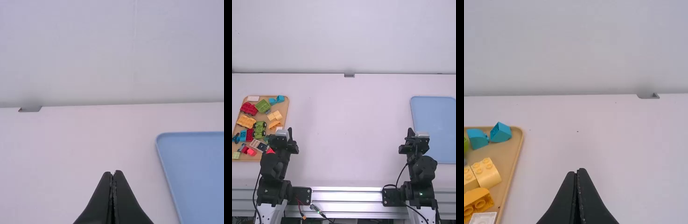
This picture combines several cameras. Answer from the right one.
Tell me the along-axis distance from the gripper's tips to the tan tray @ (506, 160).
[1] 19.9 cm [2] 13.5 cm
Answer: [1] 19.9 cm
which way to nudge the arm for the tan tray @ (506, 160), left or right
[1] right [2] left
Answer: [2] left
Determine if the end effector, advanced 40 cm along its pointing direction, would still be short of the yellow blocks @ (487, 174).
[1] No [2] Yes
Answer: [1] No
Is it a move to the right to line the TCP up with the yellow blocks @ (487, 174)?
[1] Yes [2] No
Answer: [2] No
